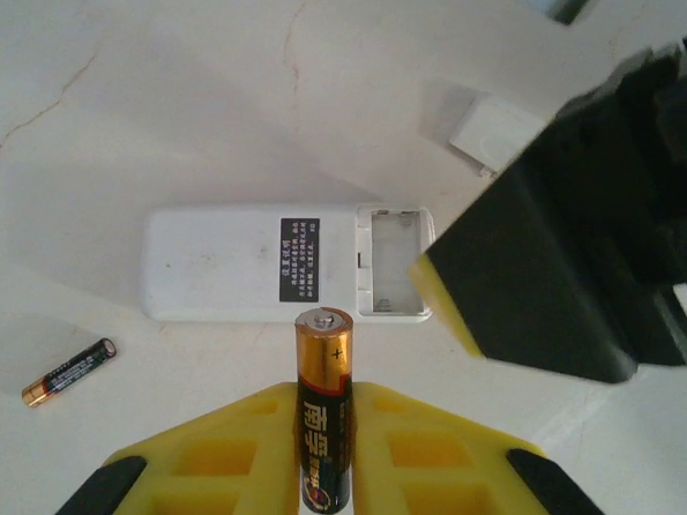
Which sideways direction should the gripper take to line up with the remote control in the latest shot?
Left

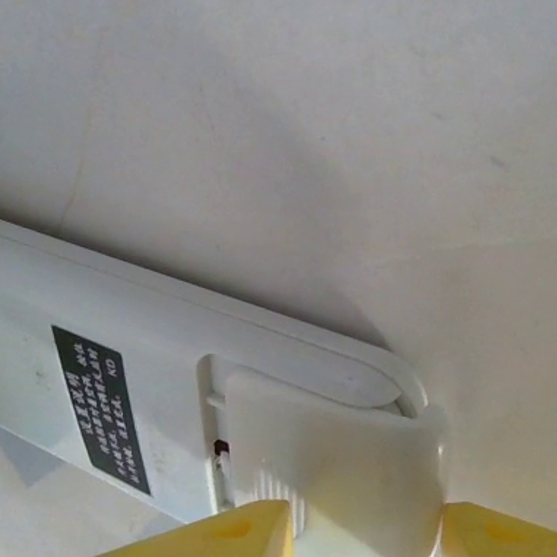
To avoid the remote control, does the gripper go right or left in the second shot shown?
Right

